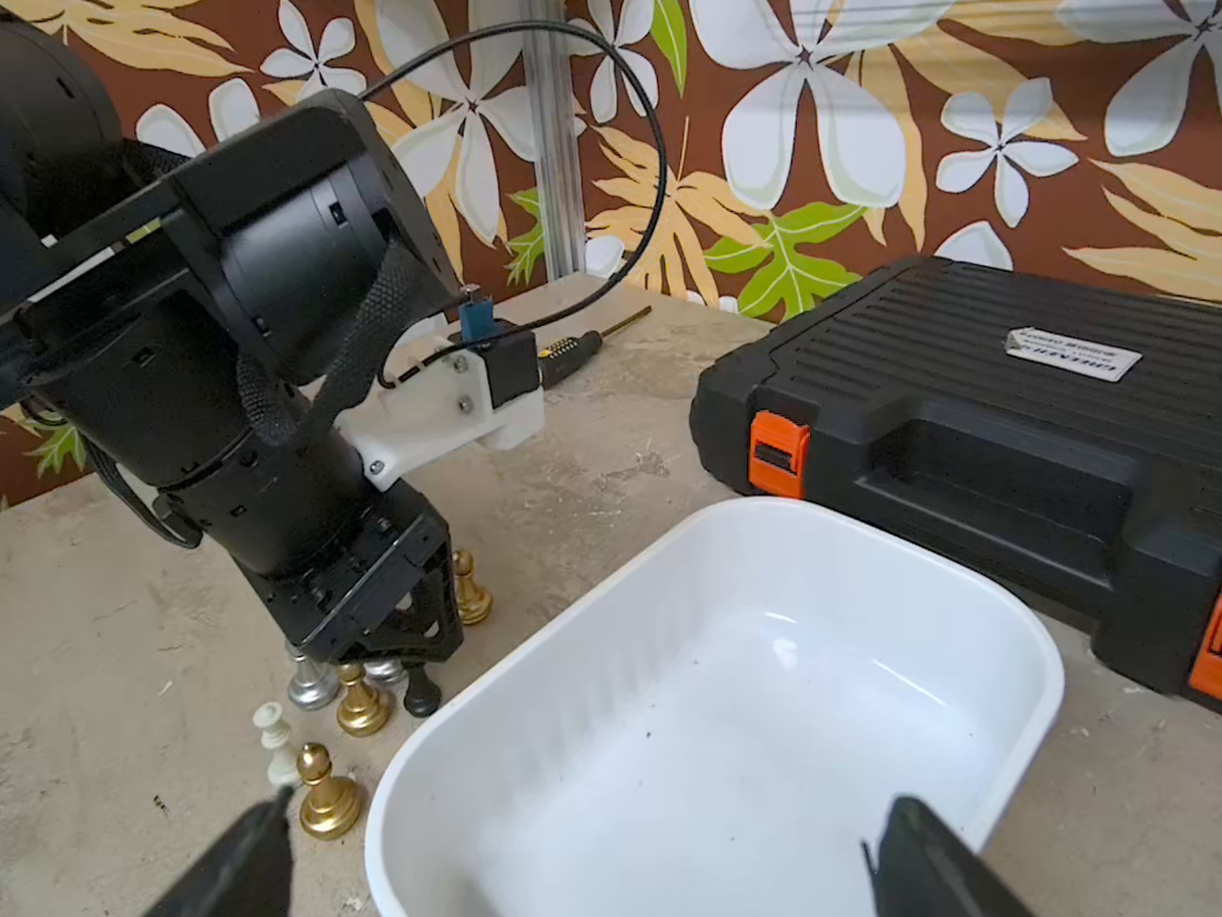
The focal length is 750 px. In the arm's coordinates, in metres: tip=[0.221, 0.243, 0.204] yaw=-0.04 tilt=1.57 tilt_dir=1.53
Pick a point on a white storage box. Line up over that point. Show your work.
White storage box: at (624, 817)
Spot straight below the gripper: below the image
Error right in the image ≈ -0.003 m
Error up in the image ≈ 0.145 m
Image right, in the arm's axes = (cos(yaw), sin(yaw)) = (cos(-0.04), sin(-0.04)) = (0.999, -0.040)
Image up, in the arm's axes = (-sin(yaw), cos(yaw)) = (0.040, 0.999)
Move = error right × image right + error up × image up = -0.003 × (0.999, -0.040) + 0.145 × (0.040, 0.999) = (0.003, 0.145) m
Target = tip + move = (0.221, 0.243) + (0.003, 0.145) = (0.224, 0.388) m
Distance to move = √(0.003² + 0.145²) = 0.145 m
Lined up to begin with (within 0.02 m)? 0.145 ≥ 0.02, so no
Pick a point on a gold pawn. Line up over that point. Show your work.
Gold pawn: at (329, 813)
Spot straight below the gripper: below the image
Error right in the image ≈ -0.127 m
Error up in the image ≈ 0.150 m
Image right, in the arm's axes = (cos(yaw), sin(yaw)) = (cos(-0.04), sin(-0.04)) = (0.999, -0.040)
Image up, in the arm's axes = (-sin(yaw), cos(yaw)) = (0.040, 0.999)
Move = error right × image right + error up × image up = -0.127 × (0.999, -0.040) + 0.150 × (0.040, 0.999) = (-0.121, 0.155) m
Target = tip + move = (0.221, 0.243) + (-0.121, 0.155) = (0.100, 0.398) m
Distance to move = √((-0.121)² + 0.155²) = 0.197 m
Lined up to begin with (within 0.02 m)? 0.197 ≥ 0.02, so no
